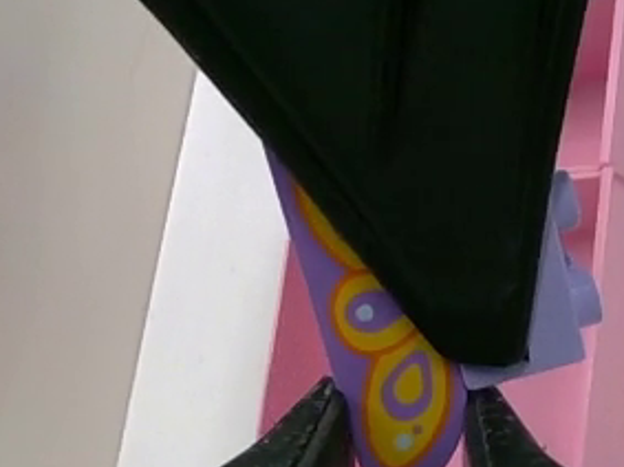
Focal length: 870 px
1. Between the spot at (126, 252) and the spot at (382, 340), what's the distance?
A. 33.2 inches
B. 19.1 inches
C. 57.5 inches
B.
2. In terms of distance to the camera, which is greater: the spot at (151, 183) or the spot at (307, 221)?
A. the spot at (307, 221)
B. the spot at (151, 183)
B.
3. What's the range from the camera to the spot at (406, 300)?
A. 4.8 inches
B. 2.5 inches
A.
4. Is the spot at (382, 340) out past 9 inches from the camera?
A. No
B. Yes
A.
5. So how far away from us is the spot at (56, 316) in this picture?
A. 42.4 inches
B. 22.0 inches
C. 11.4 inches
B.
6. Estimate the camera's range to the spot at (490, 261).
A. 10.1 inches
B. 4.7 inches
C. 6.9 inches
B.
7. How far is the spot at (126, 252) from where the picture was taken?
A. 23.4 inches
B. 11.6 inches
A.
